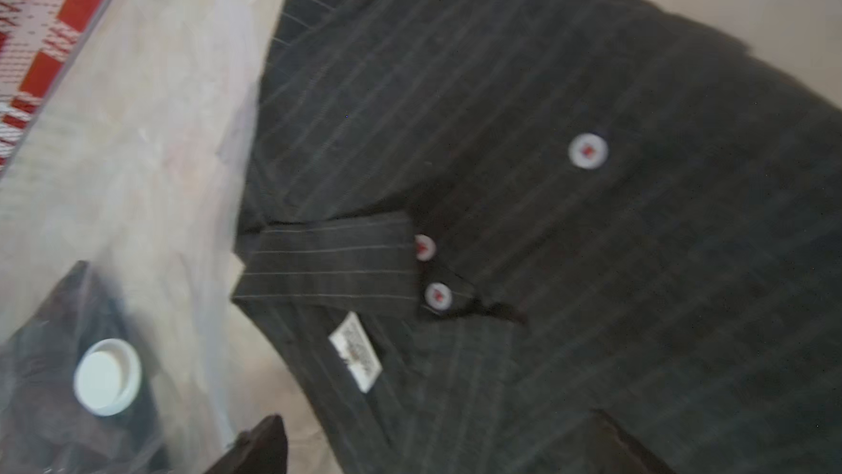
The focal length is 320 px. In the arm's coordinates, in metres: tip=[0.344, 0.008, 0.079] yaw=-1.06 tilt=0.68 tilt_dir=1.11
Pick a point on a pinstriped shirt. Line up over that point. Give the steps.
Pinstriped shirt: at (668, 284)
Going straight down, the gripper lands at: (481, 389)
Error right in the picture ≈ 0.071 m
Error up in the picture ≈ 0.044 m
Picture right, in the arm's axes = (cos(yaw), sin(yaw)) = (cos(-1.06), sin(-1.06)) = (0.489, -0.872)
Picture up, in the arm's axes = (-sin(yaw), cos(yaw)) = (0.872, 0.489)
Move = error right × picture right + error up × picture up = 0.071 × (0.489, -0.872) + 0.044 × (0.872, 0.489) = (0.073, -0.040) m
New position = tip + move = (0.344, 0.008) + (0.073, -0.040) = (0.417, -0.032) m
Length of the move = √(0.073² + (-0.040)²) = 0.083 m
Lined up before the move (within 0.02 m)? 0.083 ≥ 0.02, so no
